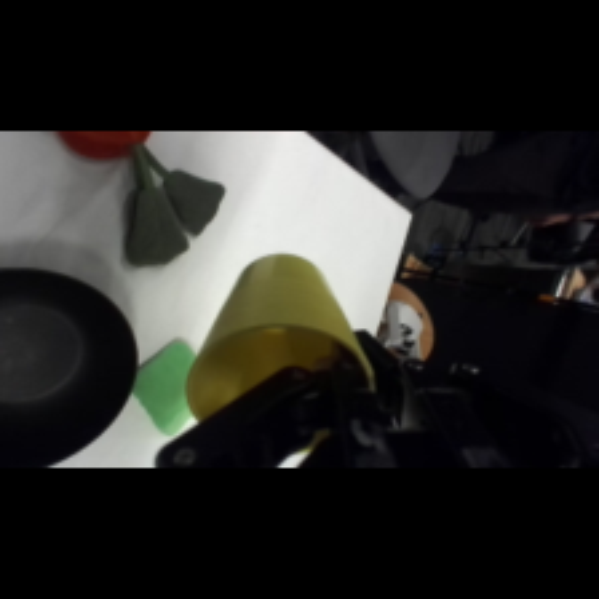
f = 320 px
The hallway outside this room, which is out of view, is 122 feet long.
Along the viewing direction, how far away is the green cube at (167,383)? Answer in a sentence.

It's about 362 mm away.

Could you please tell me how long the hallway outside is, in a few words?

122 feet long.

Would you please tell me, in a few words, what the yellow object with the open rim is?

A yellow cup.

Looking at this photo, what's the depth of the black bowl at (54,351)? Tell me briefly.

Depth: 314 mm.

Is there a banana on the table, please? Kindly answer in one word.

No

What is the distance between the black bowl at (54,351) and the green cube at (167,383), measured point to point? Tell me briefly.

Close to 110 mm.

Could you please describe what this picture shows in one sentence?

A robot gripper's dark jaws are at a yellow cup above a white table, with a round black dish, a green block, dark green leaf-like pieces and part of a red object nearby.

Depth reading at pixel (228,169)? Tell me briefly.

Roughly 401 mm.

